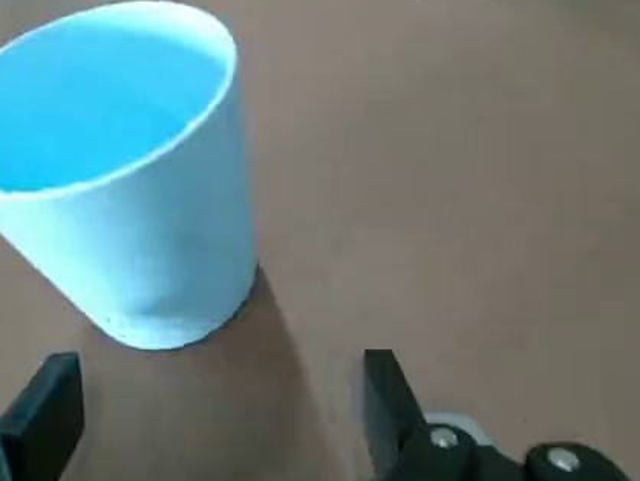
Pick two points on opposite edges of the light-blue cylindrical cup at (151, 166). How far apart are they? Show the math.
Physical size: about 9.5 cm
Opposite edges: (19, 37), (255, 269)
Size in the image = sqrt((255 - 19)^2 + (269 - 37)^2) = 331 px
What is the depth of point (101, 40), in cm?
16.6
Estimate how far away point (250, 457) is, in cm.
15.4
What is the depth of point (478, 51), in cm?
26.2
